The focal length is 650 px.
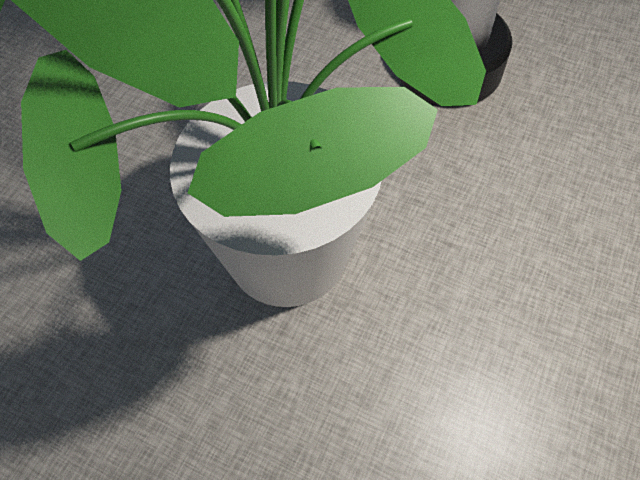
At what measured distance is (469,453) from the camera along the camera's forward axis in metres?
0.34

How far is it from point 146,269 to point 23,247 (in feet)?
0.26

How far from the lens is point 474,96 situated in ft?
0.87

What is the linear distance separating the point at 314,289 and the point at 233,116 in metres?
0.10

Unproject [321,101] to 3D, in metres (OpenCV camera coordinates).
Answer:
(0.001, -0.046, 0.217)

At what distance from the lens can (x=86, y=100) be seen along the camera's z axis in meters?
0.25

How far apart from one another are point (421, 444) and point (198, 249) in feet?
0.57

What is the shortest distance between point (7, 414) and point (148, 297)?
9.6 centimetres

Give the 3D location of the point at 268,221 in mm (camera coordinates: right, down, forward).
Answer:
(-24, -9, 300)

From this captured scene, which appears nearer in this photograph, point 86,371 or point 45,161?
point 45,161

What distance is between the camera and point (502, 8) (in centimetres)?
50.0

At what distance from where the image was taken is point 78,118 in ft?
0.79

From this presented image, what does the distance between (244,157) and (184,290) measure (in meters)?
0.19

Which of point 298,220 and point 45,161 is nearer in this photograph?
point 45,161

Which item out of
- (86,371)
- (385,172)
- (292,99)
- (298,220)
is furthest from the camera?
(86,371)

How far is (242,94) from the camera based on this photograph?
33.8 cm

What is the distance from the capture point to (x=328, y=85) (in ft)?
1.52

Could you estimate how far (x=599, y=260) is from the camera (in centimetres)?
39.3

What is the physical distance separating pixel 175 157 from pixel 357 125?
5.14 inches

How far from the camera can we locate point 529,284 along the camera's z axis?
1.264 feet

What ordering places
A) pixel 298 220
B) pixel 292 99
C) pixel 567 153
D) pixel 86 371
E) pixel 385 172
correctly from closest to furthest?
pixel 385 172 → pixel 298 220 → pixel 292 99 → pixel 86 371 → pixel 567 153

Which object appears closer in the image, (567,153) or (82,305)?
(82,305)

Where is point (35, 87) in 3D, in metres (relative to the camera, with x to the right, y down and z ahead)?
(-0.102, -0.055, 0.233)
